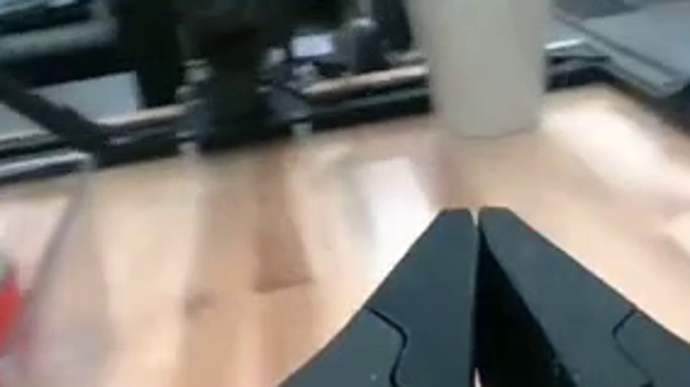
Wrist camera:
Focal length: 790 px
i need the depth for the spot at (235,373)
0.434 m
i need the depth for the spot at (405,359)
0.067 m
i need the depth for the spot at (71,181)
0.750 m
i need the depth for the spot at (274,13)
0.589 m
